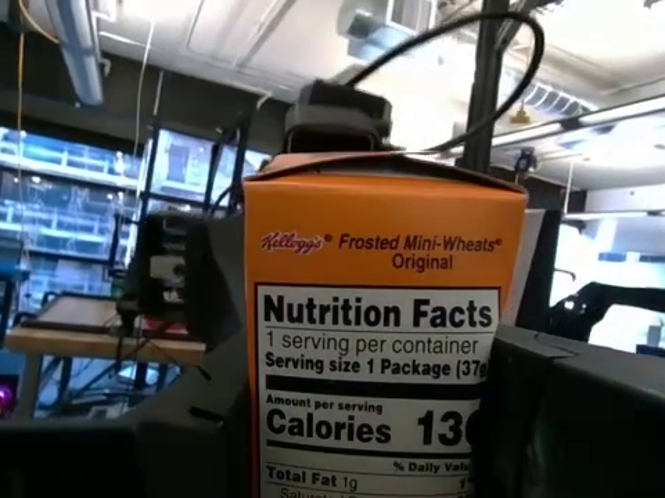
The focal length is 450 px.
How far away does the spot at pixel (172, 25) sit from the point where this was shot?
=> about 334 centimetres
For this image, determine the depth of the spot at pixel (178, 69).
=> about 404 centimetres
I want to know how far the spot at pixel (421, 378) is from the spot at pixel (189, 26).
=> about 383 centimetres
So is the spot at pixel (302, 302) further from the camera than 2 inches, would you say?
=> yes
